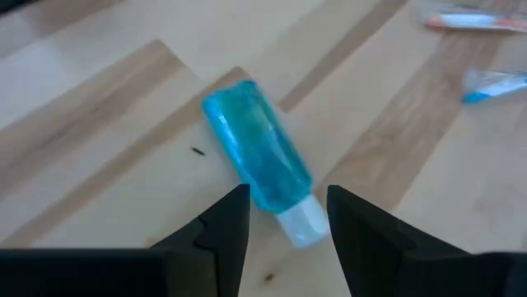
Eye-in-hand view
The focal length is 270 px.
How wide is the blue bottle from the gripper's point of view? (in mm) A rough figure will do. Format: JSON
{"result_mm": 33}

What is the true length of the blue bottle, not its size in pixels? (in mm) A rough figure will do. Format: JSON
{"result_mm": 94}

